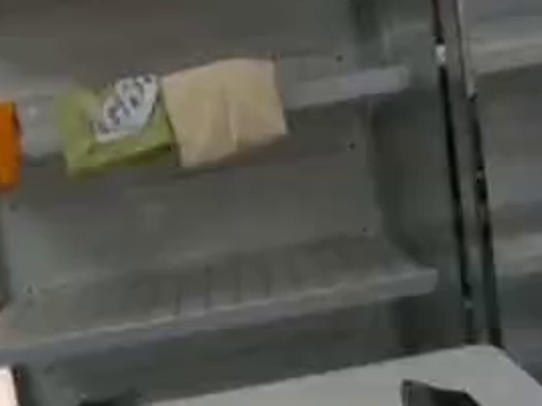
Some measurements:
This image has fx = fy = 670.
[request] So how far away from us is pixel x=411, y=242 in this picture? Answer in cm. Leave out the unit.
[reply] 140.1
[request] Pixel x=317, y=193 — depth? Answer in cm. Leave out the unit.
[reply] 156.4
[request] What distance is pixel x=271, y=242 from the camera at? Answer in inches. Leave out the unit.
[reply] 61.9
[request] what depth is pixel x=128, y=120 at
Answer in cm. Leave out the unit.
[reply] 116.0
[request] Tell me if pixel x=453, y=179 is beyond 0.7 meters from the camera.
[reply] Yes
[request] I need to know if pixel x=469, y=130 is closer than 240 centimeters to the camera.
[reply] Yes
